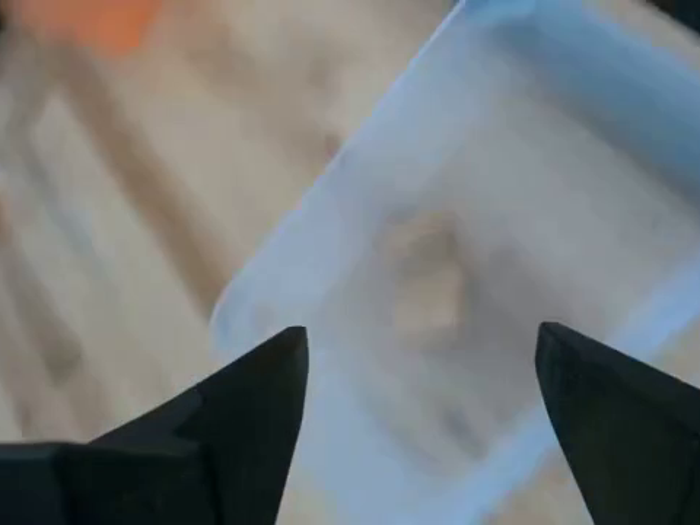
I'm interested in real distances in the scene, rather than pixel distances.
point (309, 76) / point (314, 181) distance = 6 cm
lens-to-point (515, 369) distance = 21 cm
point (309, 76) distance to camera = 28 cm
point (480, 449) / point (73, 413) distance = 28 cm
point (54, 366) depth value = 35 cm
